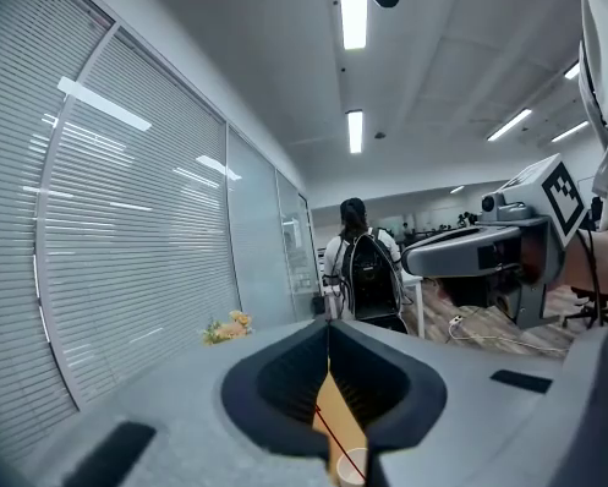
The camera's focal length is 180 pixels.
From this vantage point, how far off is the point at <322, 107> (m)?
around 2.318 metres
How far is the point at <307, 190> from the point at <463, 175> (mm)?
around 3550 millimetres
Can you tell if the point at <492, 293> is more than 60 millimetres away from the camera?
yes
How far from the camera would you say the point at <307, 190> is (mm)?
around 3840 millimetres
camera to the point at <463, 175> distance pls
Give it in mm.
around 3064 millimetres
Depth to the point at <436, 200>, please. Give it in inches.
around 146.4 inches
